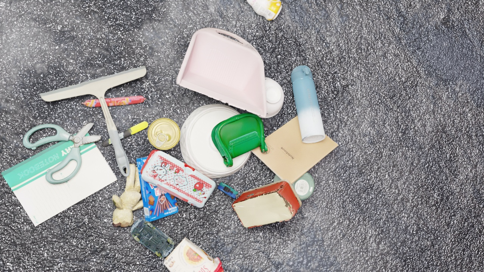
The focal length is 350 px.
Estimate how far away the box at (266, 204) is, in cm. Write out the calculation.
Edge pixels: (237, 214), (298, 196)
Physical size across the line of sight ≈ 16.4 cm
Size in the image = √((298 − 237)² + (214 − 196)²) = 64 px
Distance from the camera = focal length × physical size / size in the image = 350 × 16.4 / 64 = 89.7 cm
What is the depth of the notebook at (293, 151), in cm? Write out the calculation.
Edge pixels: (278, 176), (327, 136)
Physical size across the line of sight ≈ 17.4 cm
Size in the image = √((327 − 278)² + (176 − 136)²) = 63 px
Distance from the camera = focal length × physical size / size in the image = 350 × 17.4 / 63 = 96.7 cm
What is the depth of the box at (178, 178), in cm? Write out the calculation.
Edge pixels: (145, 161), (210, 195)
Physical size across the line of sight ≈ 18.4 cm
Size in the image = √((210 − 145)² + (195 − 161)²) = 73 px
Distance from the camera = focal length × physical size / size in the image = 350 × 18.4 / 73 = 88.2 cm
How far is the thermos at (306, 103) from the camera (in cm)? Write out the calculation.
Edge pixels: (299, 65), (314, 142)
Physical size across the line of sight ≈ 22.0 cm
Size in the image = √((314 − 299)² + (142 − 65)²) = 78 px
Distance from the camera = focal length × physical size / size in the image = 350 × 22.0 / 78 = 98.7 cm
